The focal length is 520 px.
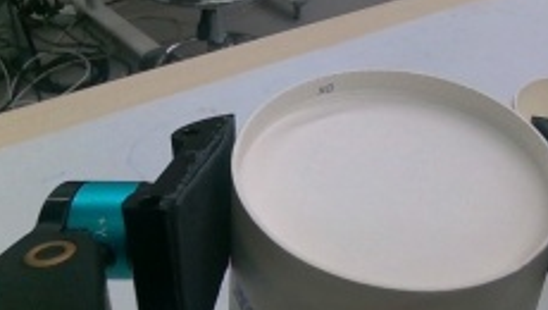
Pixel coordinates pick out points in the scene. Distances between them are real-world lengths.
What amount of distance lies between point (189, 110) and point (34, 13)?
1621 mm

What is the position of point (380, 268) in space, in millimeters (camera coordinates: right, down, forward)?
(16, 17, 77)

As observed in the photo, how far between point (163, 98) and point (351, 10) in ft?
5.319

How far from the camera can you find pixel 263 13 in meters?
1.910

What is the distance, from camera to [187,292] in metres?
0.080

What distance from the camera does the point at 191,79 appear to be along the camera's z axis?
428mm

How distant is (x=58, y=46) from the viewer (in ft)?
5.377

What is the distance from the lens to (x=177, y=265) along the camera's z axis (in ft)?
0.255

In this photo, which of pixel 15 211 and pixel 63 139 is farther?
pixel 63 139

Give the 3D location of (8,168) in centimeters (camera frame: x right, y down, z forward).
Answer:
(-16.9, 0.8, 35.3)

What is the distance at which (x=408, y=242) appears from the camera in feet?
0.263

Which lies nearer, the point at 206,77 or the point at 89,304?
the point at 89,304

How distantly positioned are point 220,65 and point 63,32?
1.449 meters

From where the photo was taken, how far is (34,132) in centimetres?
38.1

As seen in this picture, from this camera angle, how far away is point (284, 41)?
1.634 ft

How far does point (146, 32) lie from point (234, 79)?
1445mm
